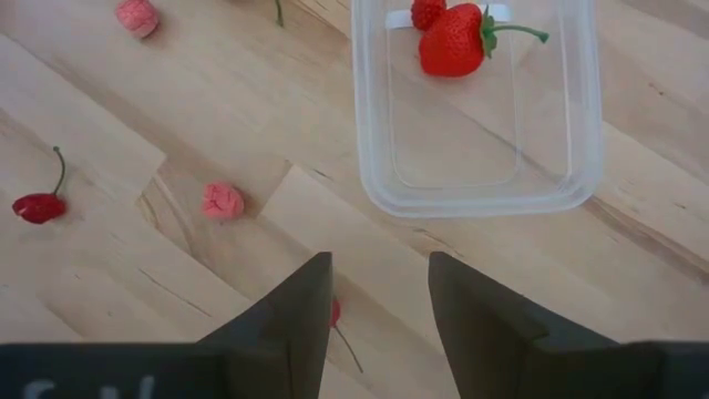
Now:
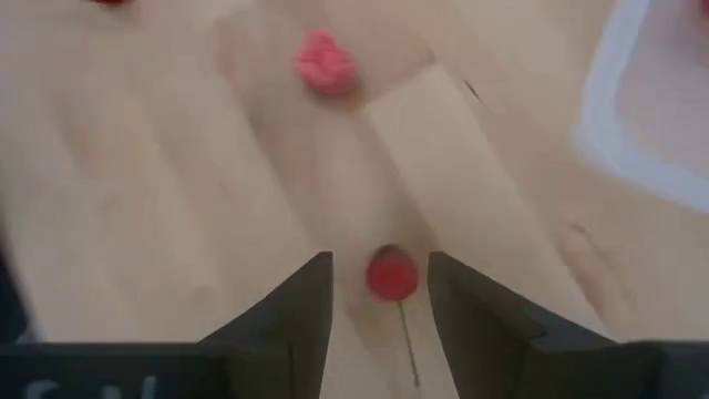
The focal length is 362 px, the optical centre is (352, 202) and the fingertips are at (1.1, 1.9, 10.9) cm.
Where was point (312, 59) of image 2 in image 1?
[213, 205]
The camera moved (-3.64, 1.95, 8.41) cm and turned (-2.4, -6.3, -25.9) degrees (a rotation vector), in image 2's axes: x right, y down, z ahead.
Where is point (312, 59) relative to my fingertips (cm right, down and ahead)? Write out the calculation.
Same point in image 1: (213, 205)
Lens distortion: small
Corrected for the turn = (213, 205) rotated by (2.4, 6.3, 25.9) degrees = (271, 140)
Parallax in y = 140 - 59 = 81 px
Pixels from centre = 140 - 202 = -62 px
Depth = (focal length * move down - pixels from centre * move ahead) / parallax = (362 * 1.95 - (-62) * 8.41) / 81 = (705.9 - (-521.42)) / 81 = 1227.32 / 81 = 15.2 cm
Right of the camera = (x - centre x) * depth / focal length = (312 - 352) * 15.2 / 362 = -1.7 cm
Down from the camera = (y - centre y) * depth / focal length = (59 - 202) * 15.2 / 362 = -6.0 cm
Offset = (right, down, depth) - fingertips = (-1.7, -6.0, 15.2) - (1.1, 1.9, 10.9) = (-2.8, -7.9, 4.3) cm
Would the fingertips close on that exact spot? no
